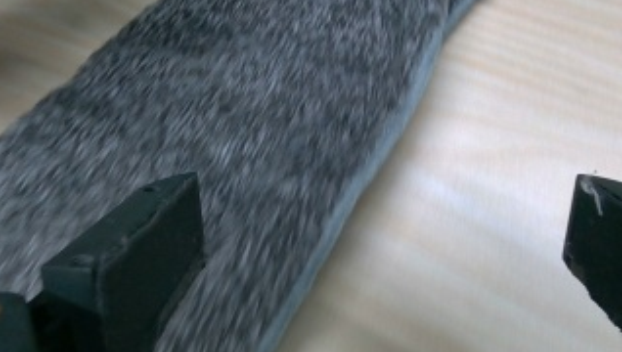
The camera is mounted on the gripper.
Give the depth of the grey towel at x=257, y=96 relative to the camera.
17.3 cm
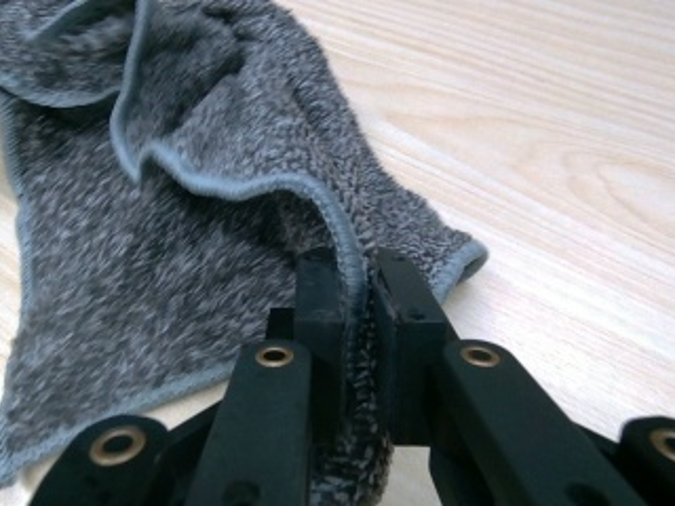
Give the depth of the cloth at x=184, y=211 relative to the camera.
16.1 cm
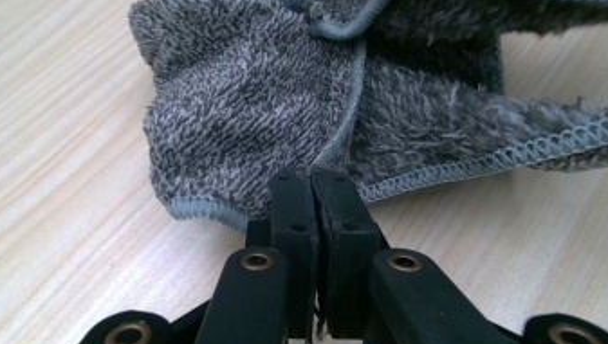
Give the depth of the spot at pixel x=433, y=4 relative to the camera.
11.7 cm
